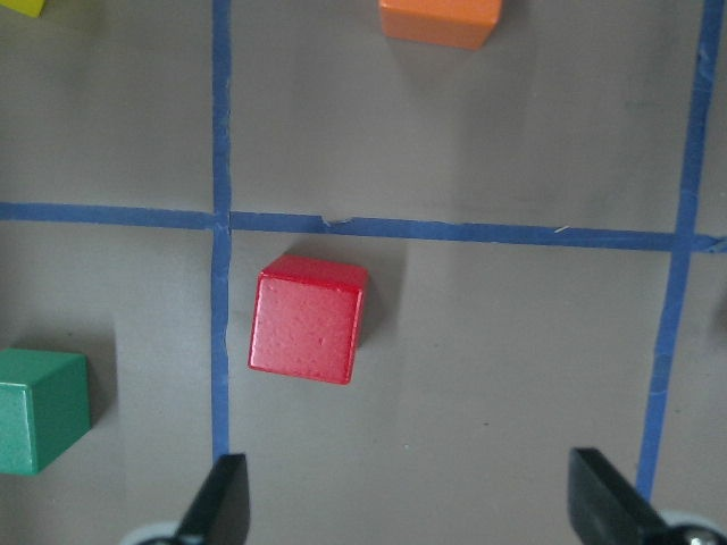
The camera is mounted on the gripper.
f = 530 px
i need the depth for the red block at pixel (309, 301)
[inches]
=> Approx. 9.2 in
Set the gripper width for the red block at pixel (309, 301): how wide is it? [inches]
=> Approx. 1.9 in
